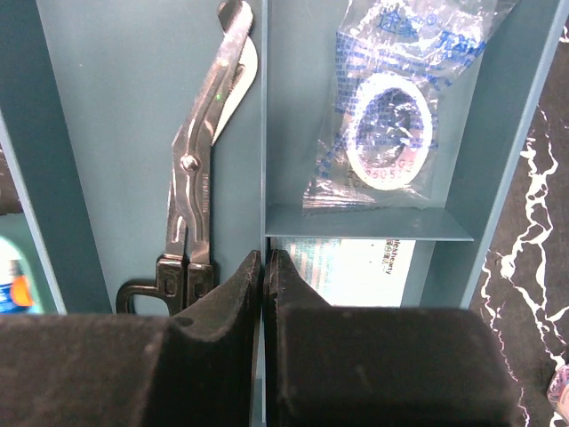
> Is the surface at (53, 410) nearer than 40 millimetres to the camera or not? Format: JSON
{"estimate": true}
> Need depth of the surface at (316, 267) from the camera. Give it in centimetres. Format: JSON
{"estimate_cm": 14.9}
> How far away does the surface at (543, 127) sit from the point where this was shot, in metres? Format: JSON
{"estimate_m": 0.267}
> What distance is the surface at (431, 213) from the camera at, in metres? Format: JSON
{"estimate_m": 0.135}
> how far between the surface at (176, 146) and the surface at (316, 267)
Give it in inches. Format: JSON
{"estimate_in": 2.9}
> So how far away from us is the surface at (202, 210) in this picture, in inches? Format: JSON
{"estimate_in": 5.4}
